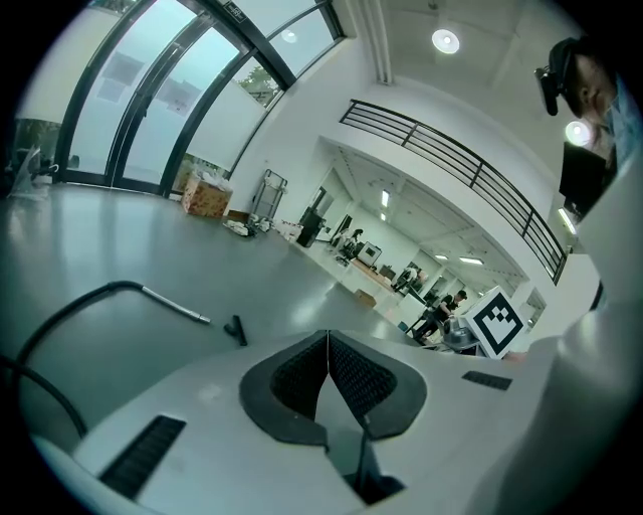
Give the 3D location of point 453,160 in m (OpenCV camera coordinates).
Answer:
(2.397, -1.805, 2.069)

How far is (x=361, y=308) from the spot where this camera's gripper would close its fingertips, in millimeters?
2471

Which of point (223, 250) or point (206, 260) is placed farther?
point (223, 250)

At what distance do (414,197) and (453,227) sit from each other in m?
1.276

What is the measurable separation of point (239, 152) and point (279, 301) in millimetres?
2469

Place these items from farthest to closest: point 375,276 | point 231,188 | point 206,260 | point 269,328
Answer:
point 375,276 > point 231,188 > point 206,260 > point 269,328

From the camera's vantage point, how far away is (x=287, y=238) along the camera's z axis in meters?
3.319

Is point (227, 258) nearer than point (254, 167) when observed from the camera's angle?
Yes

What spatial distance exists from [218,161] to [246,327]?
2.478 m

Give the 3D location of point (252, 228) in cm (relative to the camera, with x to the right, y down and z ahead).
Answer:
(-119.6, -45.0, 232.5)

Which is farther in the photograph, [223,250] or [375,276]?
[375,276]

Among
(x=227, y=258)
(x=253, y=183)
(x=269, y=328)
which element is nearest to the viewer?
(x=269, y=328)

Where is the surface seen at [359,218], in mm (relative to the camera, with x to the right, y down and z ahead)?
(1585, -1796, 7056)

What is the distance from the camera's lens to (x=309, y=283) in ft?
6.957

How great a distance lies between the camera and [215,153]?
1746mm

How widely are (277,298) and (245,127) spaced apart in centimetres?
262.4

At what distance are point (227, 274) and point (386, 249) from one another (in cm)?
669.9

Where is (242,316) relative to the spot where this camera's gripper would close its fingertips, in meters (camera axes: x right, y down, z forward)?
(-0.606, 0.378, 0.862)

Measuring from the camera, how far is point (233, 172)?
7.086 ft

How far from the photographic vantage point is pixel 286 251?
8.693 feet

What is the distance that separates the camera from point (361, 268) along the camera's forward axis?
2946 millimetres

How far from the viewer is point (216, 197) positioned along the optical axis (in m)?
1.831

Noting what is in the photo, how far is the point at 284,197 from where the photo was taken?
326.7cm

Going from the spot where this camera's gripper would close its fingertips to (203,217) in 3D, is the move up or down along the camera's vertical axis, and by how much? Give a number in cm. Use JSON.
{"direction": "up", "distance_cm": 60.4}

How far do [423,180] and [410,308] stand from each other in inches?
163.41

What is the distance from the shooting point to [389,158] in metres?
2.346

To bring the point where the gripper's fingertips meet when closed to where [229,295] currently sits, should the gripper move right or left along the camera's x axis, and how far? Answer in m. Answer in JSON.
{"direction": "left", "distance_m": 0.764}
